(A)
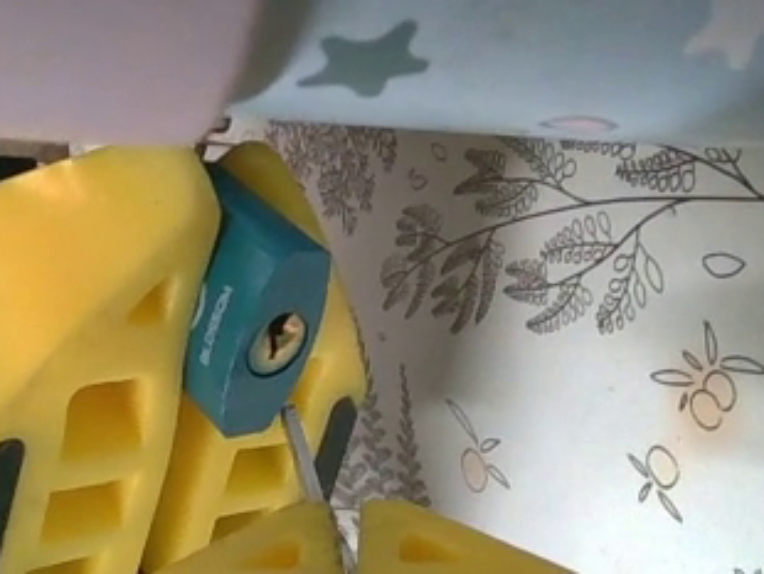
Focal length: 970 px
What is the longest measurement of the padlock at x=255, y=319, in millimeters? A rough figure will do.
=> 27
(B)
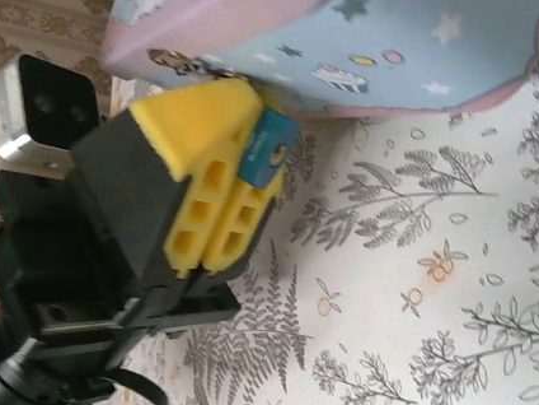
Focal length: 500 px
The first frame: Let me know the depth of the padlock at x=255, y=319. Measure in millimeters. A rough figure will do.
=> 106
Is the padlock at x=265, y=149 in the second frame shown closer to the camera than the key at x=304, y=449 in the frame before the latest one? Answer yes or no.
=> No.
